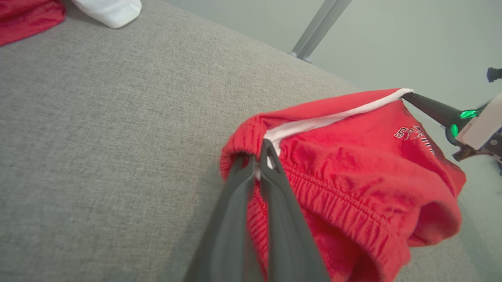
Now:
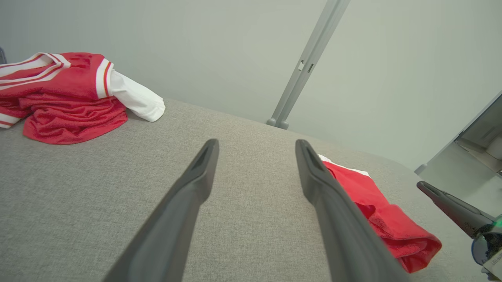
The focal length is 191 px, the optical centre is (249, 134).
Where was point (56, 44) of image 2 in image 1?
out of view
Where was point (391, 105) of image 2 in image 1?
[439, 54]
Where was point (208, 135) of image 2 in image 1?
[218, 63]
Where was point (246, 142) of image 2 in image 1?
[279, 83]
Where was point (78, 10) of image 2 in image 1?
out of view
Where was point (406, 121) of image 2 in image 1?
[447, 76]
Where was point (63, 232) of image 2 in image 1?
out of view
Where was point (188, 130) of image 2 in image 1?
[184, 51]
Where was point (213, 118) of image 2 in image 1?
[225, 36]
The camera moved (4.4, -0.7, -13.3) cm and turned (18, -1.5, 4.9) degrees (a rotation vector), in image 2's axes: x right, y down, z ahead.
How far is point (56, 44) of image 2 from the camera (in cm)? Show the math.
In image 1: out of view, so can't triangulate
Depth ≈ 54.6 cm
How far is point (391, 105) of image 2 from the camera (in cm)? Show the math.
In image 1: (439, 54)
Lens distortion: too large to triangulate
Depth ≈ 79.4 cm
